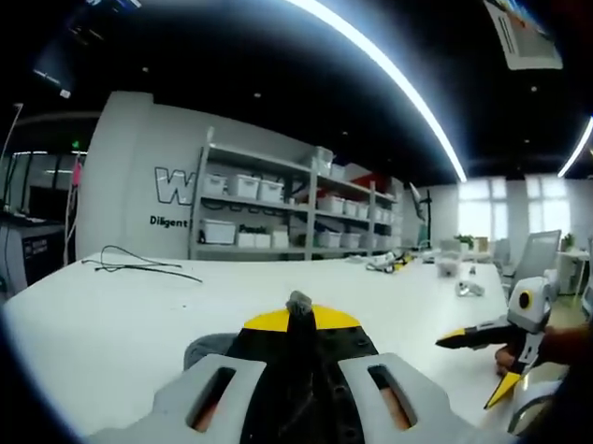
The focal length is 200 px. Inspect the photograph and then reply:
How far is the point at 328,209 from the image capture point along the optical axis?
3.107 metres

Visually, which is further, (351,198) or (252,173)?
(351,198)

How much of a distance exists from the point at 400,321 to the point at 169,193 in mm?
2719

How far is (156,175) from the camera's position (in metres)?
2.110

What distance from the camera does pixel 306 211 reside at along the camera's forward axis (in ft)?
9.213

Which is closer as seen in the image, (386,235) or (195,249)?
(195,249)

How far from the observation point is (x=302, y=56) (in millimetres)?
1847

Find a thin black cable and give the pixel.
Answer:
(137, 262)

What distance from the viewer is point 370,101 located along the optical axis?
8.283 ft

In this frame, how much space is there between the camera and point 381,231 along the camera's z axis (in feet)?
14.505

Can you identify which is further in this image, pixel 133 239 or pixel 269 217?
pixel 269 217

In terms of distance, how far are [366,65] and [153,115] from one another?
303.2cm

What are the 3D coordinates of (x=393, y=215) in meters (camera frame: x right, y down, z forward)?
(2.286, -0.153, 4.295)

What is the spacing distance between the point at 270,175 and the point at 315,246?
1354 millimetres

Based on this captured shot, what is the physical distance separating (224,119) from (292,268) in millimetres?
2737

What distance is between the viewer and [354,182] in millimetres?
4174

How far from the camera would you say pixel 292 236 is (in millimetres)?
3170

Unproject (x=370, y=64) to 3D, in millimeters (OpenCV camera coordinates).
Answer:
(932, -1996, 1793)
